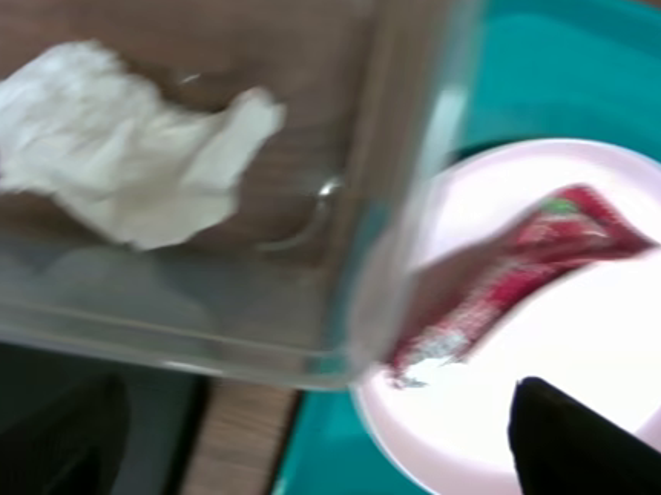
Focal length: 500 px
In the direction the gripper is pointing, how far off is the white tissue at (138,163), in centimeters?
11.6 cm
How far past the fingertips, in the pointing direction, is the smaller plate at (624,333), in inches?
5.2 in
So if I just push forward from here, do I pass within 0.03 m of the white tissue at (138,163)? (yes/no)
no
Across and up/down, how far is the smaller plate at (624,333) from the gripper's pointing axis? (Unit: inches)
right 6.2 in and down 3.6 in
